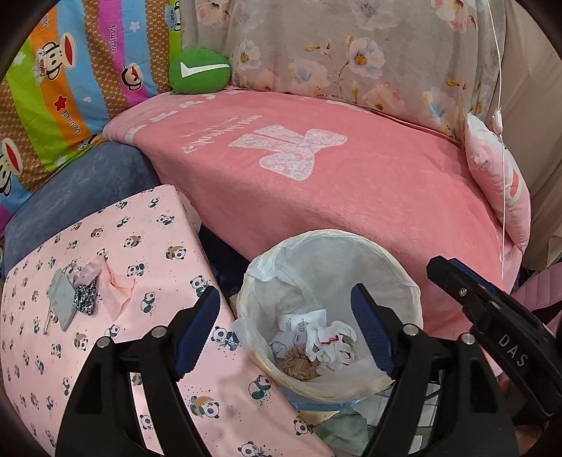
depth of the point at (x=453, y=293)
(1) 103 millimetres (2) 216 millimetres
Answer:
1
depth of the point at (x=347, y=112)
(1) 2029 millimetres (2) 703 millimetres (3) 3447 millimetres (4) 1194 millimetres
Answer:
2
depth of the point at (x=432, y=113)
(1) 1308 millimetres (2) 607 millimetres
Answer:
2
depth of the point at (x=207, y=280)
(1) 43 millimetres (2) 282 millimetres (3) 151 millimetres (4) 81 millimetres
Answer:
2
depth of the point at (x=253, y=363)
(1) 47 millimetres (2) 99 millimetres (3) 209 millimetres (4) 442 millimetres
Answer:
3
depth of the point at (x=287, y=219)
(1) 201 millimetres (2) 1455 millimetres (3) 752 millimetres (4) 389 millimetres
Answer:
4
